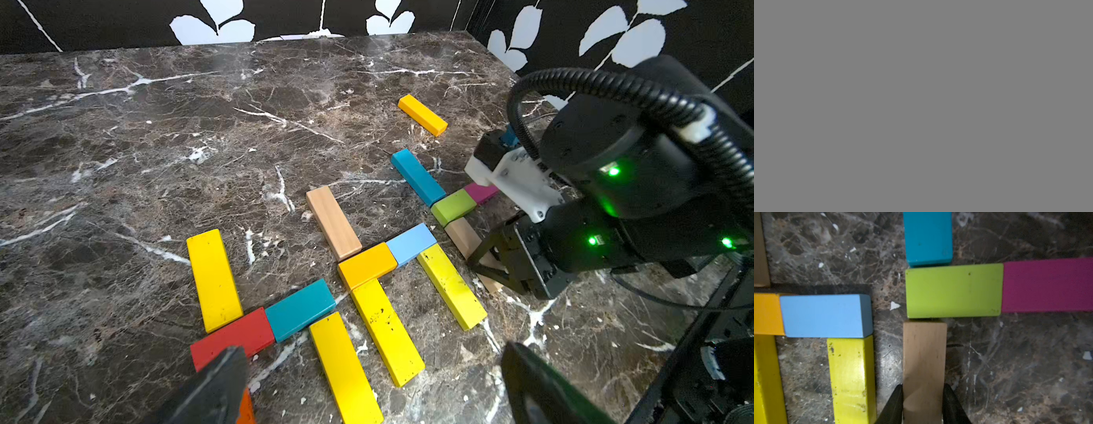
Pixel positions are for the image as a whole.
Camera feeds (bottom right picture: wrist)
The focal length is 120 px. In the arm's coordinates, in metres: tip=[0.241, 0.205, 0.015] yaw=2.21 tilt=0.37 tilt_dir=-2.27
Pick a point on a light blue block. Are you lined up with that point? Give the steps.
Light blue block: pixel (823, 315)
Spot straight below the gripper: (922, 388)
Offset right in the image ≈ -0.069 m
Offset up in the image ≈ 0.054 m
Image right, in the arm's axes = (cos(yaw), sin(yaw)) = (cos(2.21), sin(2.21)) = (-0.597, 0.803)
Image up, in the arm's axes = (-sin(yaw), cos(yaw)) = (-0.803, -0.597)
Move = offset right × image right + offset up × image up = -0.069 × (-0.597, 0.803) + 0.054 × (-0.803, -0.597) = (-0.002, -0.088) m
Goal = tip + move = (0.241, 0.205) + (-0.002, -0.088) = (0.239, 0.117) m
Length of the move = √((-0.002)² + (-0.088)²) = 0.088 m
Lined up (within 0.02 m)? 0.088 ≥ 0.02, so no
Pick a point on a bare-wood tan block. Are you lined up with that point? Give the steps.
Bare-wood tan block: pixel (924, 355)
Spot straight below the gripper: (922, 388)
Offset right in the image ≈ 0.003 m
Offset up in the image ≈ 0.030 m
Image right, in the arm's axes = (cos(yaw), sin(yaw)) = (cos(2.21), sin(2.21)) = (-0.597, 0.803)
Image up, in the arm's axes = (-sin(yaw), cos(yaw)) = (-0.803, -0.597)
Move = offset right × image right + offset up × image up = 0.003 × (-0.597, 0.803) + 0.030 × (-0.803, -0.597) = (-0.026, -0.016) m
Goal = tip + move = (0.241, 0.205) + (-0.026, -0.016) = (0.215, 0.189) m
Length of the move = √((-0.026)² + (-0.016)²) = 0.031 m
Lined up (within 0.02 m)? 0.031 ≥ 0.02, so no
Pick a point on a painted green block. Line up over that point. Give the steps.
Painted green block: pixel (953, 291)
Spot straight below the gripper: (922, 388)
Offset right in the image ≈ 0.021 m
Offset up in the image ≈ 0.069 m
Image right, in the arm's axes = (cos(yaw), sin(yaw)) = (cos(2.21), sin(2.21)) = (-0.597, 0.803)
Image up, in the arm's axes = (-sin(yaw), cos(yaw)) = (-0.803, -0.597)
Move = offset right × image right + offset up × image up = 0.021 × (-0.597, 0.803) + 0.069 × (-0.803, -0.597) = (-0.068, -0.024) m
Goal = tip + move = (0.241, 0.205) + (-0.068, -0.024) = (0.173, 0.181) m
Length of the move = √((-0.068)² + (-0.024)²) = 0.072 m
Lined up already (within 0.02 m)? 0.072 ≥ 0.02, so no
